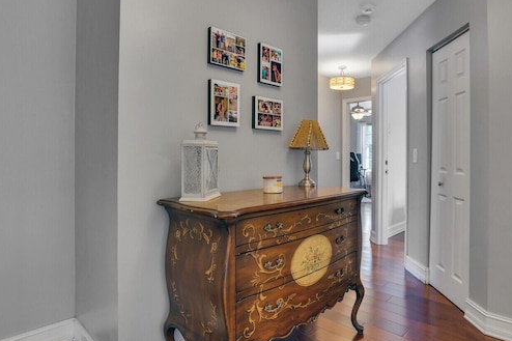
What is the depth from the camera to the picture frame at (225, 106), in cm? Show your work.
Edges: (224, 81), (224, 126)
Actual size across the view ≈ 26.7 cm
Size in pixels = 126 - 81 = 45 px
Focal length ≈ 340 px
Distance from the camera = focal length · actual size / size in pixels = 340 · 26.7 / 45 = 201.7 cm
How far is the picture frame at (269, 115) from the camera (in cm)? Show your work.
Edges: (268, 97), (268, 130)
Actual size across the view ≈ 21.7 cm
Size in pixels = 130 - 97 = 33 px
Distance from the camera = focal length · actual size / size in pixels = 340 · 21.7 / 33 = 223.6 cm
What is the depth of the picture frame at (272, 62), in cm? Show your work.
Edges: (269, 45), (269, 85)
Actual size across the view ≈ 26.8 cm
Size in pixels = 85 - 45 = 40 px
Distance from the camera = focal length · actual size / size in pixels = 340 · 26.8 / 40 = 227.8 cm
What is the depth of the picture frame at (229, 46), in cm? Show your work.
Edges: (209, 27), (244, 71)
Actual size across the view ≈ 33.4 cm
Size in pixels = √((244 - 209)² + (71 - 27)²) = 56 px
Distance from the camera = focal length · actual size / size in pixels = 340 · 33.4 / 56 = 202.8 cm
